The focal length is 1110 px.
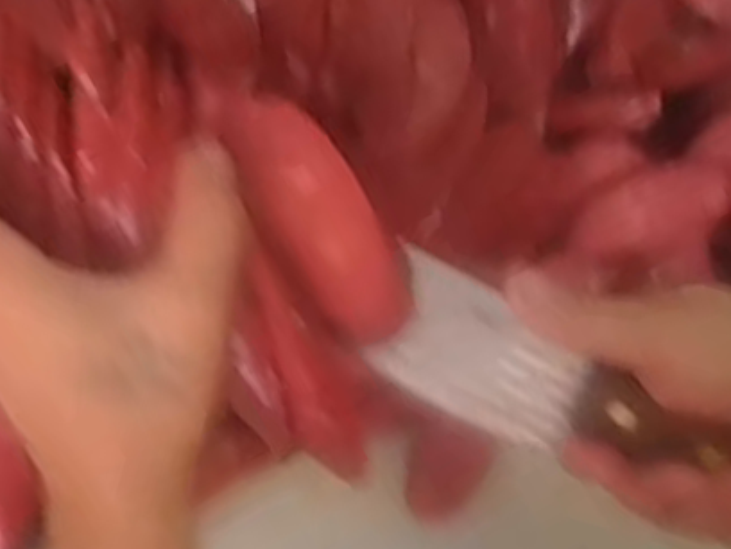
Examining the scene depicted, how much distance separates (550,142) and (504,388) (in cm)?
19.7

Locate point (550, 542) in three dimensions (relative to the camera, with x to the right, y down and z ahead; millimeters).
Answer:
(82, 119, 483)

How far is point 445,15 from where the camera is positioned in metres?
0.525

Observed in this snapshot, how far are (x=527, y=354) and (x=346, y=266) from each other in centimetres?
6.6

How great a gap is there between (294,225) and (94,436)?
0.091 metres

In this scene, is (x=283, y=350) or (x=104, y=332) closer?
(x=104, y=332)

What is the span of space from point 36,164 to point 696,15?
362 millimetres

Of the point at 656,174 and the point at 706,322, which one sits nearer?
the point at 706,322

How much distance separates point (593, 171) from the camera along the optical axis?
0.532 meters

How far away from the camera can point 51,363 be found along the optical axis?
0.332 meters

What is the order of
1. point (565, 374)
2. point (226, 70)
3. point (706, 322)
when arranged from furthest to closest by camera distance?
point (226, 70) > point (565, 374) > point (706, 322)

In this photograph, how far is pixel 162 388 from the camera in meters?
0.338

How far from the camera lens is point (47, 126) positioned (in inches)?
14.54

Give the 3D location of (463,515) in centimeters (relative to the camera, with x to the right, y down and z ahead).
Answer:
(4.4, 11.0, 49.8)

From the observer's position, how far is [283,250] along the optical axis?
14.51 inches

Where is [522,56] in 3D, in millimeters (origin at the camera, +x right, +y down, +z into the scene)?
(75, -103, 535)

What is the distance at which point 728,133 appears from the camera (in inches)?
21.83

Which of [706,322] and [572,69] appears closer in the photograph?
[706,322]

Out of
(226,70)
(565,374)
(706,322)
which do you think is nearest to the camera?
(706,322)

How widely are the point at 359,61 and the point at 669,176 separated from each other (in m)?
0.167

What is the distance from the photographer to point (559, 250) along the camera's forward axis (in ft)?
1.763

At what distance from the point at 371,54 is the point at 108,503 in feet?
0.812

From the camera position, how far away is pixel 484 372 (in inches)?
14.51
